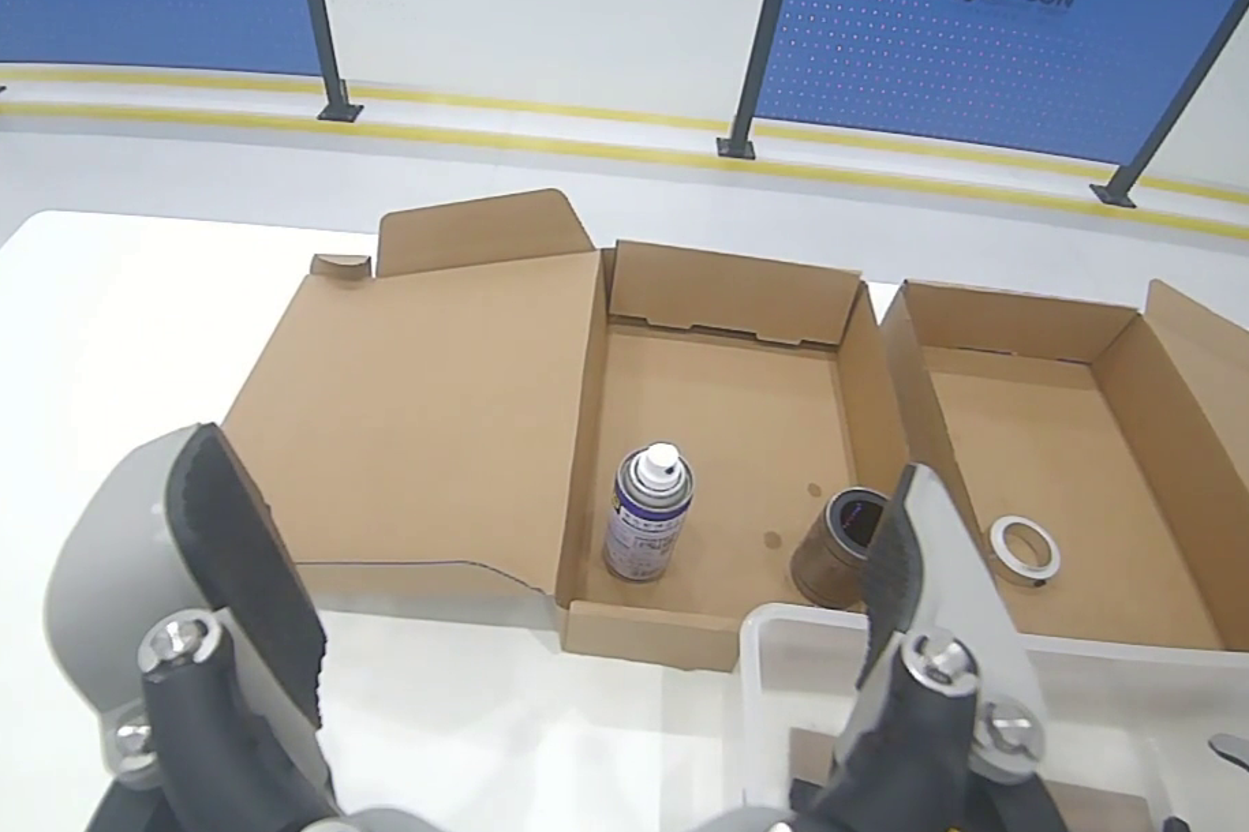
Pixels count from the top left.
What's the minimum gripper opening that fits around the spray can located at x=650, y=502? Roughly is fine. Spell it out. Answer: forty-one millimetres
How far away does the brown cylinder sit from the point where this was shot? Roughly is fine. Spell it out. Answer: three hundred ninety-five millimetres
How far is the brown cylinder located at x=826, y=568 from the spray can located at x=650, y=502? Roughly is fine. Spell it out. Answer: one hundred twenty-eight millimetres
